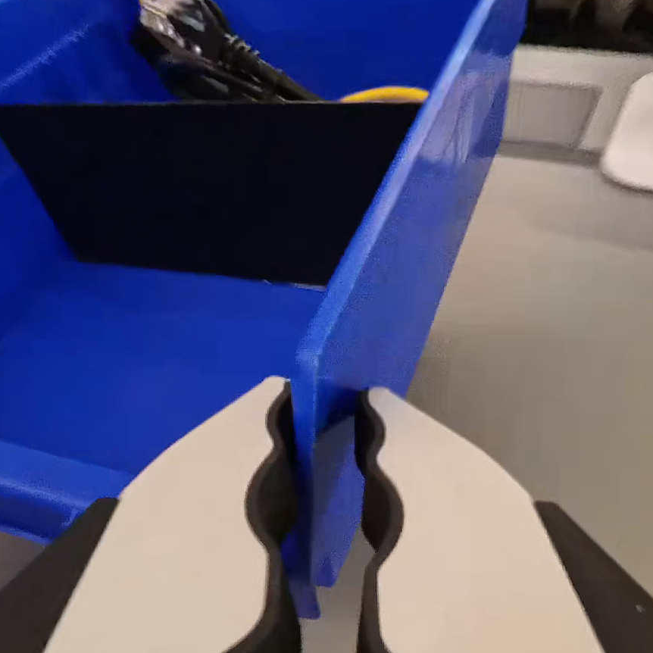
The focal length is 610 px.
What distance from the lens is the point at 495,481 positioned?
0.310 ft

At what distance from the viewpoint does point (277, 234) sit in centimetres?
25.5

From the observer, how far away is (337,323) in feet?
0.38

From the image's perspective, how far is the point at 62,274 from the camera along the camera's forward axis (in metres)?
0.30

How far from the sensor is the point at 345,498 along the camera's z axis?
14.6cm

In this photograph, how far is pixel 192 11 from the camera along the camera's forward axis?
1.056 feet

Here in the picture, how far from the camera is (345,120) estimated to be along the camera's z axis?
215mm

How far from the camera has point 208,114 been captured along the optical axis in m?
0.23

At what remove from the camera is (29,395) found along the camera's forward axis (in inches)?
9.70
